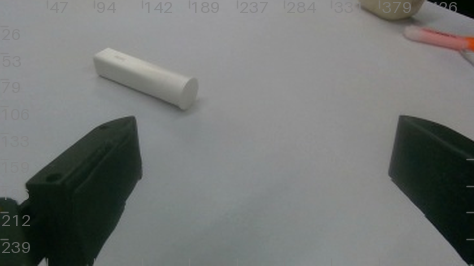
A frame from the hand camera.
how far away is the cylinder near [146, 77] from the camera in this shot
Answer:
218 mm.
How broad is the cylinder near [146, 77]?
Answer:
24 mm.
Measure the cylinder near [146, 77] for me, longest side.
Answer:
91 mm.
